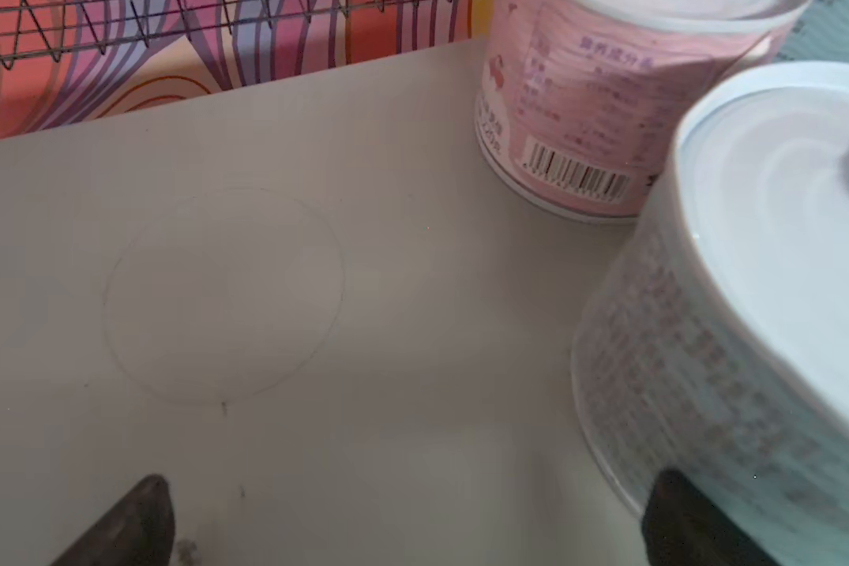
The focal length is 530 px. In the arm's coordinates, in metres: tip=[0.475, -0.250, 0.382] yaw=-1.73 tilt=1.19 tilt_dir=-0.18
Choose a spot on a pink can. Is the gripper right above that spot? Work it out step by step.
Pink can: pixel (622, 43)
Spot straight below the gripper: (400, 535)
Error right in the image ≈ 0.045 m
Error up in the image ≈ 0.077 m
Image right, in the arm's axes = (cos(yaw), sin(yaw)) = (cos(-1.73), sin(-1.73)) = (-0.159, -0.987)
Image up, in the arm's axes = (-sin(yaw), cos(yaw)) = (0.987, -0.159)
Move = error right * image right + error up * image up = 0.045 * (-0.159, -0.987) + 0.077 * (0.987, -0.159) = (0.069, -0.057) m
New position = tip + move = (0.475, -0.250) + (0.069, -0.057) = (0.544, -0.307) m
Distance to move = sqrt(0.069^2 + (-0.057)^2) = 0.089 m
Lined up (within 0.02 m)? 0.089 >= 0.02, so no
